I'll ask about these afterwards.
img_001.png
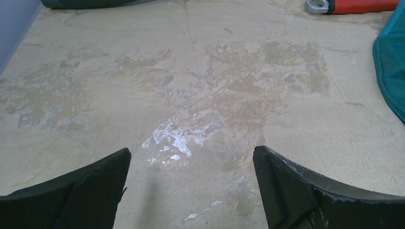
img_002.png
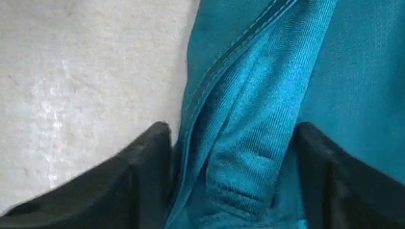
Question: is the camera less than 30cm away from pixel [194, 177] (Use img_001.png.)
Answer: yes

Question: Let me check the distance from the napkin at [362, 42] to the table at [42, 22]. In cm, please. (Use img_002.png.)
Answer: approx. 12.5cm

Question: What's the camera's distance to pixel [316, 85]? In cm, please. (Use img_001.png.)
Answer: approx. 22.8cm

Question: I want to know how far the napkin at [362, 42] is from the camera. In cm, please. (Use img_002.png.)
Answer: approx. 15.9cm

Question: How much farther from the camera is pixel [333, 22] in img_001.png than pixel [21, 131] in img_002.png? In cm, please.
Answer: 10.9cm

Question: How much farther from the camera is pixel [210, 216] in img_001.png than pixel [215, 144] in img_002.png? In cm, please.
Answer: 2.4cm

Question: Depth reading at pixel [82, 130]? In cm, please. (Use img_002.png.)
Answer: approx. 17.1cm

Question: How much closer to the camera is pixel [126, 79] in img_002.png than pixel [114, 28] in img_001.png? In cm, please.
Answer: 11.7cm

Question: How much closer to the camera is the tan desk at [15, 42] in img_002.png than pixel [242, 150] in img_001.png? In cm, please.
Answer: 2.6cm

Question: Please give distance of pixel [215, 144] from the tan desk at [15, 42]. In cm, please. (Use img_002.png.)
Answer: approx. 8.9cm

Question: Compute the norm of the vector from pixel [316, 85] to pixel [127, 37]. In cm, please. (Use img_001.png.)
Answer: approx. 24.3cm

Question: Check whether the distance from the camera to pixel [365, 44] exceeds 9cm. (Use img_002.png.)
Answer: yes

